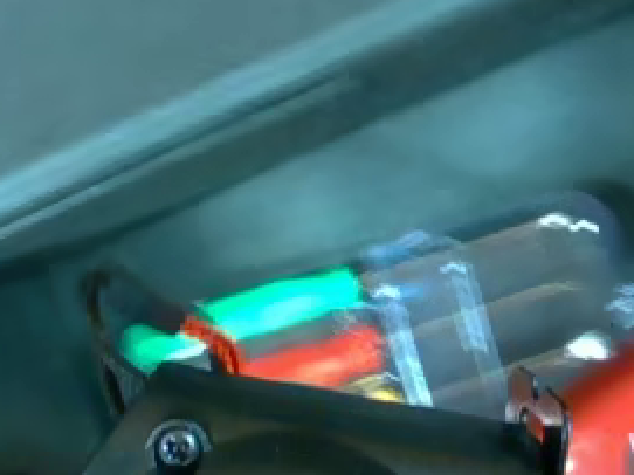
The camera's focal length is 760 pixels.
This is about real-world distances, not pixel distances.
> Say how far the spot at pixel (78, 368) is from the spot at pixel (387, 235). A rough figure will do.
8 cm
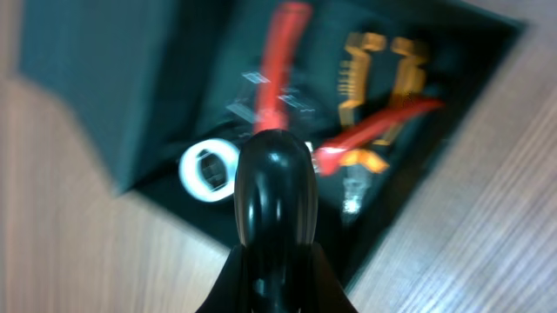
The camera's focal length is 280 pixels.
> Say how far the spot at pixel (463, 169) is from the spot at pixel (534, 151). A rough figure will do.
5 cm
